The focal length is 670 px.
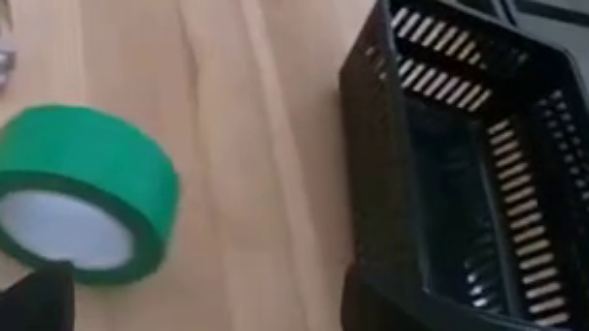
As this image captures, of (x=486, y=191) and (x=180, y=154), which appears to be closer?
(x=180, y=154)

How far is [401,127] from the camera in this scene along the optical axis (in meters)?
0.27

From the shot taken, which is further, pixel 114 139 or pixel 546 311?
pixel 546 311

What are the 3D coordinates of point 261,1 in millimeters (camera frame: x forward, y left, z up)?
(344, 18, 83)

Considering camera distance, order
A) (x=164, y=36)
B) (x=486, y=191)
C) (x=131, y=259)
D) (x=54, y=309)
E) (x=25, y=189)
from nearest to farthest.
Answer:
1. (x=54, y=309)
2. (x=25, y=189)
3. (x=131, y=259)
4. (x=164, y=36)
5. (x=486, y=191)

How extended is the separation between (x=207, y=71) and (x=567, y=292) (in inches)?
7.06

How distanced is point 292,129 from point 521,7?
90.53 inches

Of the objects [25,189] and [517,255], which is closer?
[25,189]

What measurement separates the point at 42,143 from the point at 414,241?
13.0 centimetres

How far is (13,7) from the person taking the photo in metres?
0.26

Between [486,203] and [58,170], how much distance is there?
0.763ft

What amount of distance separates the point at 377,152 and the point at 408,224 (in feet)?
0.14

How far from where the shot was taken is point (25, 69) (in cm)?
24.8

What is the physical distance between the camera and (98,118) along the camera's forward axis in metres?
0.18

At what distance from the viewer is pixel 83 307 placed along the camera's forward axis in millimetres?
213

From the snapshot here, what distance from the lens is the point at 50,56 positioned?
258 millimetres

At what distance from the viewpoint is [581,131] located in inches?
13.24

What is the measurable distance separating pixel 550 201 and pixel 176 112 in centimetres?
17.7

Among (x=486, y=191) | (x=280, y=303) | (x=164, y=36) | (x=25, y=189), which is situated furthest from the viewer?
(x=486, y=191)

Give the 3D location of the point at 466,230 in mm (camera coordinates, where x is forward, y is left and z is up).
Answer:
(331, -76, -30)

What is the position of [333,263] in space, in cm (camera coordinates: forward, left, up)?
(28.1, -1.4, -4.0)

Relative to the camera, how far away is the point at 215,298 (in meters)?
0.24

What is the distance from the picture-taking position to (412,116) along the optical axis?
355 mm
